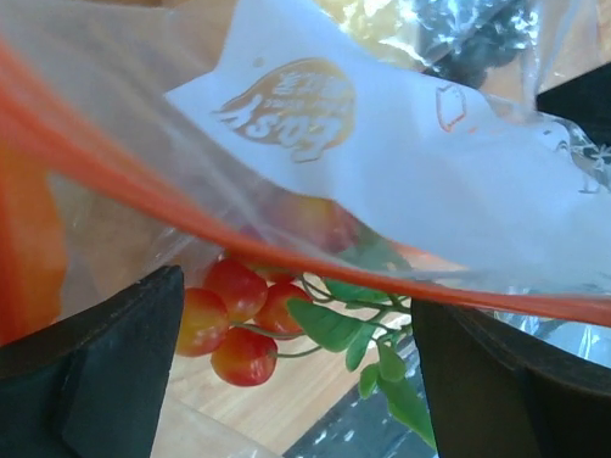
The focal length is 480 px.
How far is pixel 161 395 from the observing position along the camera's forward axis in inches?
5.03

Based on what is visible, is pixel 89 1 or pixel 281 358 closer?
pixel 89 1

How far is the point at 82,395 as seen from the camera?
8.0cm

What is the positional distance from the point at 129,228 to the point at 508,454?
140 mm

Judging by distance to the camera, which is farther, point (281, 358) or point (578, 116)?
point (281, 358)

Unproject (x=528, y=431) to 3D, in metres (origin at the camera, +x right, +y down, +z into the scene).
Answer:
(0.034, 0.031, 0.073)

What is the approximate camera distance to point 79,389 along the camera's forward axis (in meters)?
0.080

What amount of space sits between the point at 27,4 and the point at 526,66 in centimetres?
31.5

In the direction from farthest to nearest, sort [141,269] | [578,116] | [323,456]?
[323,456] > [141,269] > [578,116]

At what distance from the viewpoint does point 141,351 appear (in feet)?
0.364

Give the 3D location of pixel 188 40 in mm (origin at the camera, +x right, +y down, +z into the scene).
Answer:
(-40, -64, 158)

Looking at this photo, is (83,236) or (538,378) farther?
(83,236)

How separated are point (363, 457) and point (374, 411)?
0.107 ft

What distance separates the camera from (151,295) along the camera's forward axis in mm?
118

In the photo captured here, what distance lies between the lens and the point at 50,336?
0.088 m

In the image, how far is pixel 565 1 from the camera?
35.5cm

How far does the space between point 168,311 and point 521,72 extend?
12.04 inches

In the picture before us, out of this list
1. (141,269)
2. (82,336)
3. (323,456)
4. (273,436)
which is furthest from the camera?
(323,456)

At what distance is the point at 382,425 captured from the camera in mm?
322

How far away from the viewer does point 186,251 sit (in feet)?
0.588

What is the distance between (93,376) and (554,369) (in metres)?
0.079

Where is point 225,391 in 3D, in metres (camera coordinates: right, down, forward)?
(-0.038, 0.077, 0.224)

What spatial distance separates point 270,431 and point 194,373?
2.68 inches
